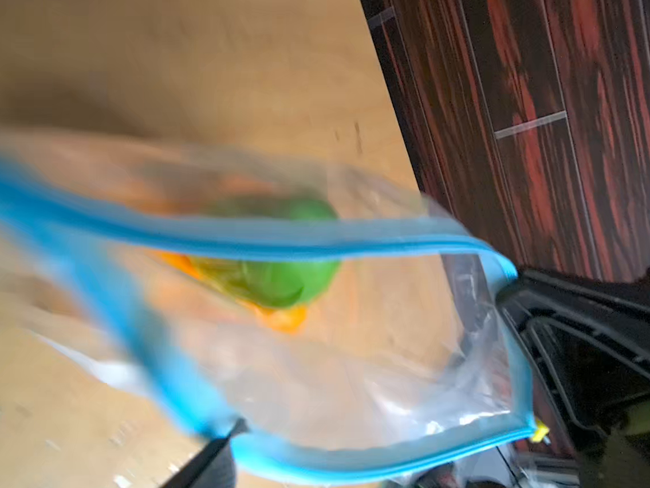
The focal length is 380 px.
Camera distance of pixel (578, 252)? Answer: about 529 millimetres
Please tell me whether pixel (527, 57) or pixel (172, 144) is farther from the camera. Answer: pixel (527, 57)
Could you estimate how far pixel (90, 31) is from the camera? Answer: about 334 millimetres
